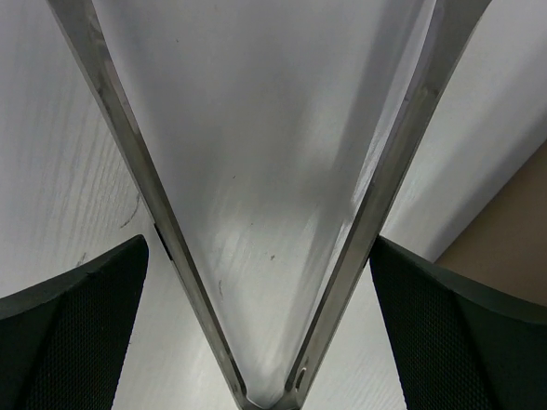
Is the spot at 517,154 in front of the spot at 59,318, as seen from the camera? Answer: no
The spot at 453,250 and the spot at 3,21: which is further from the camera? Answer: The spot at 453,250.
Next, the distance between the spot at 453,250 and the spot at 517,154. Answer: About 4.9 centimetres.
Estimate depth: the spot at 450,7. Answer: Roughly 12.8 centimetres.
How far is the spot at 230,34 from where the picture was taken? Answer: It's roughly 12.5 centimetres from the lens.
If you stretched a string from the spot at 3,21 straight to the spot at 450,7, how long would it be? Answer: 15.1 centimetres
